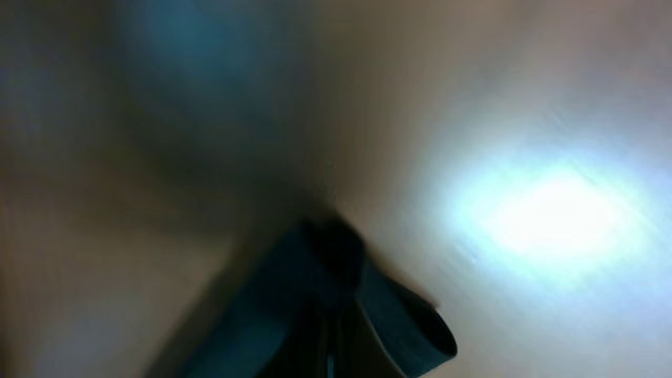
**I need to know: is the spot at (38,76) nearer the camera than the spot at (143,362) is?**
Yes.

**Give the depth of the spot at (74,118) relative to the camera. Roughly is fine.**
0.11 m.

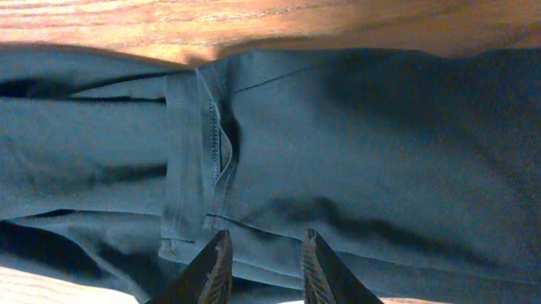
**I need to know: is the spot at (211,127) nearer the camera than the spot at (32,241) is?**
Yes.

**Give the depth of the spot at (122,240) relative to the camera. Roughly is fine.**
0.22 m.

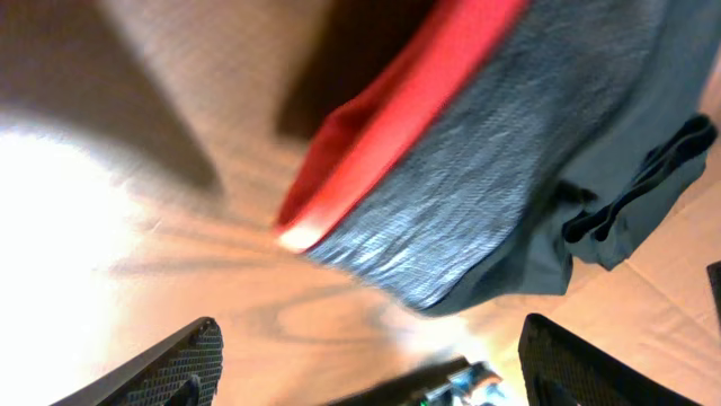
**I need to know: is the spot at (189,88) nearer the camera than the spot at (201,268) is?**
Yes.

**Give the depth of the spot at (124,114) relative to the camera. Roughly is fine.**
0.08 m.

